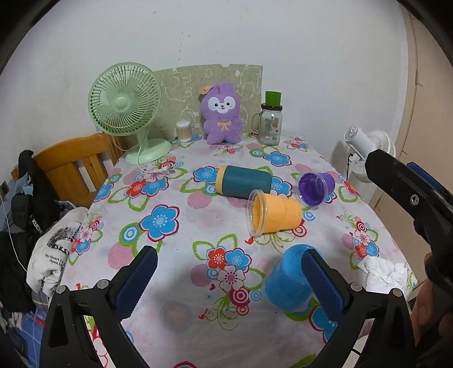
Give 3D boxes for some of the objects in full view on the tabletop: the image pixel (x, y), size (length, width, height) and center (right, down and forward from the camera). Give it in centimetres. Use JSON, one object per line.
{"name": "orange plastic cup", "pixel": [266, 213], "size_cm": [9.6, 8.2, 7.3], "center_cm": [7.6, 3.8, 29.3]}

